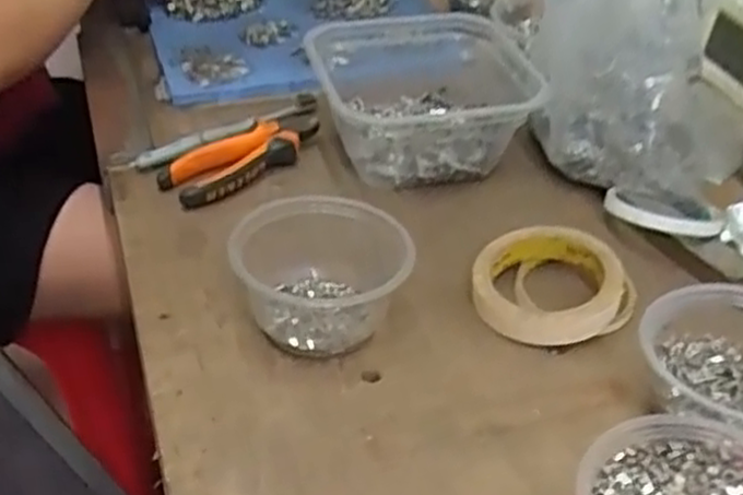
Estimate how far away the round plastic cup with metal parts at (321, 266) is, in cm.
55.4
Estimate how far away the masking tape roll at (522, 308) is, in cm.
57.7
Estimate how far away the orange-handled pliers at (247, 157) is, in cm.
69.1
